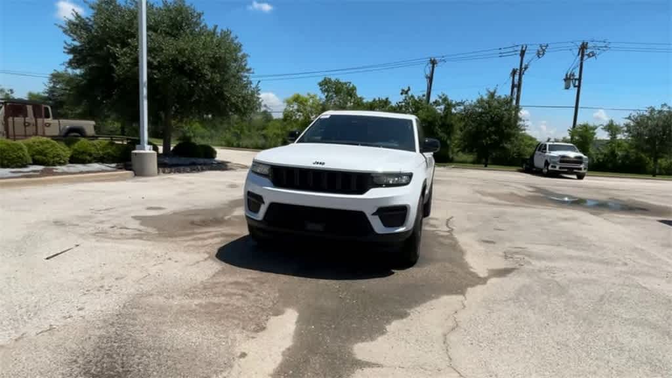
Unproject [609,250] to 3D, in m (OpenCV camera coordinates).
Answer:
(3.91, 0.88, 6.21)

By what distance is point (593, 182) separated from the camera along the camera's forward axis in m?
20.9

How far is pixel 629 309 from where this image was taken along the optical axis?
13.0 ft

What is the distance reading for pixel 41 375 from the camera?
2531 millimetres

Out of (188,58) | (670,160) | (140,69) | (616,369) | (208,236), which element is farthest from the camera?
(670,160)

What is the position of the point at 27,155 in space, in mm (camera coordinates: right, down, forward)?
(-8073, -867, 11383)

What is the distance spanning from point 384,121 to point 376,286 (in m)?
2.74

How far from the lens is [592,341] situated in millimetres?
3270

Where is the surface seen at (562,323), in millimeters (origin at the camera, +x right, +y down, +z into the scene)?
(1867, 1108, 3596)

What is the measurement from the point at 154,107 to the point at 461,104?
2529 centimetres

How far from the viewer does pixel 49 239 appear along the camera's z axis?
213 inches

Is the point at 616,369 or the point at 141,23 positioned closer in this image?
the point at 616,369

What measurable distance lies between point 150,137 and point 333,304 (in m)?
42.0

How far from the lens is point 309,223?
426cm

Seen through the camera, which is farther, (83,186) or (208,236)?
(83,186)

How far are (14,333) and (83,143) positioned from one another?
1162cm

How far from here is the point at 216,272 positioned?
444 cm

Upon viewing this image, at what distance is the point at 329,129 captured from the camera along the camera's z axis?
6.05m

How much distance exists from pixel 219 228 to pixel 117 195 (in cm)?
373

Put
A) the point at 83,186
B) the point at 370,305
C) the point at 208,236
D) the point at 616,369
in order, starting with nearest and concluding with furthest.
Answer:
the point at 616,369, the point at 370,305, the point at 208,236, the point at 83,186

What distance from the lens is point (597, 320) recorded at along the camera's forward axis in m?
3.67

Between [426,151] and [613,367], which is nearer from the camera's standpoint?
[613,367]

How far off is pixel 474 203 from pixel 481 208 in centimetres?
87
